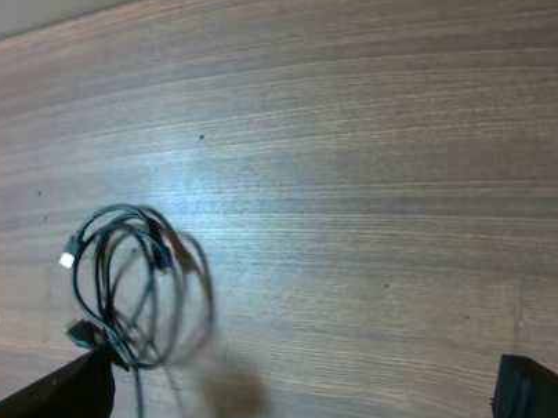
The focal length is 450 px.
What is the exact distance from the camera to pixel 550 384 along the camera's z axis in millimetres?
74

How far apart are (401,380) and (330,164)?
0.597ft

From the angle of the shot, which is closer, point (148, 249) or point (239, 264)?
point (239, 264)

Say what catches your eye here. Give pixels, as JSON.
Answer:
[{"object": "cables", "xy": [129, 290]}]

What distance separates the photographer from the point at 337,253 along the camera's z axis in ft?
1.214

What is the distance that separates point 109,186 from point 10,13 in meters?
0.237

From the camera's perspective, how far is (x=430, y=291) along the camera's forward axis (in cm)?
33.5

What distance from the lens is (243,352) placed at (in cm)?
40.4

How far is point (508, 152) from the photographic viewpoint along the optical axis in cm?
31.6

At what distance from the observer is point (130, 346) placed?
1.517 feet

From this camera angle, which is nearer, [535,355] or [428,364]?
[535,355]

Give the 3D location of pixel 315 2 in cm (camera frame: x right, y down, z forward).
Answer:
(3.3, -18.2, 39.3)

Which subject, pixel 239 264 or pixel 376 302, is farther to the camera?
pixel 239 264

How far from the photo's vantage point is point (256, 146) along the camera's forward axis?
0.411m

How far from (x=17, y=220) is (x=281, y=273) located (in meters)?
0.354

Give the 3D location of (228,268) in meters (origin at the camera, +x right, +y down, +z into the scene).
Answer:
(-0.045, 0.055, 0.417)

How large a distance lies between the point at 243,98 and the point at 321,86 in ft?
0.253

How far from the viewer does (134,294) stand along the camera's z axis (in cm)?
46.4
